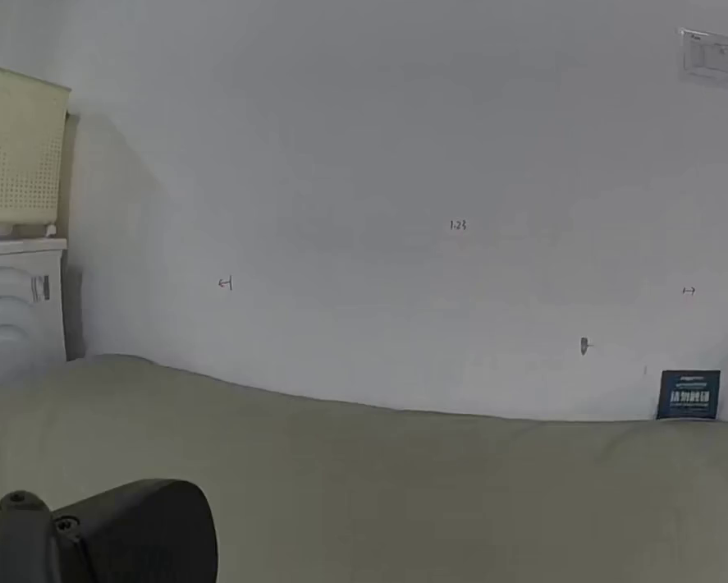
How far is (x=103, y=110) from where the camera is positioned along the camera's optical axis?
137.2 cm

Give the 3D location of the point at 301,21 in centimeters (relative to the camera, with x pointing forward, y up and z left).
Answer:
(114.9, 72.6, 20.6)

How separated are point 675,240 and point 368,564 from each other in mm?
985

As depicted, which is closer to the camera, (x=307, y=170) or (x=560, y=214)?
(x=560, y=214)

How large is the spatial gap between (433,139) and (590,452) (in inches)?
31.77

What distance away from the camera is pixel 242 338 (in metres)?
1.292

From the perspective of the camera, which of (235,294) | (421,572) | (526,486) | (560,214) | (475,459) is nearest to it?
(421,572)

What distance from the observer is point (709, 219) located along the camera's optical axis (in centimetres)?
92.2

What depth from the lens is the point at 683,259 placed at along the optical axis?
953mm

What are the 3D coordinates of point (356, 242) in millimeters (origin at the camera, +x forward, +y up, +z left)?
(1172, 121, 20)

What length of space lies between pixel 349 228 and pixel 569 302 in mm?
576

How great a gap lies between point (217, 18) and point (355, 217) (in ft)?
2.499

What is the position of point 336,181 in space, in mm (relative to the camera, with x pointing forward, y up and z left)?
(1169, 277, 76)

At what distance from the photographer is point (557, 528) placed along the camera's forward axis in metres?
0.597

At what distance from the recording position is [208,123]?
49.51 inches

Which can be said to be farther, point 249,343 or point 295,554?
point 249,343

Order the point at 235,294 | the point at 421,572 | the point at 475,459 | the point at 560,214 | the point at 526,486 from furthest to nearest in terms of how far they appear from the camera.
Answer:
the point at 235,294 > the point at 560,214 > the point at 475,459 > the point at 526,486 > the point at 421,572

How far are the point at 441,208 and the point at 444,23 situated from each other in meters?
0.484

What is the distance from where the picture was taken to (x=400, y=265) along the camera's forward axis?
114.8 cm

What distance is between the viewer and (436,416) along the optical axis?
1091 millimetres

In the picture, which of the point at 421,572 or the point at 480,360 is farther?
the point at 480,360

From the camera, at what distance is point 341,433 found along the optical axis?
0.982 meters

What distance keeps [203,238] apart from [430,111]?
714 millimetres
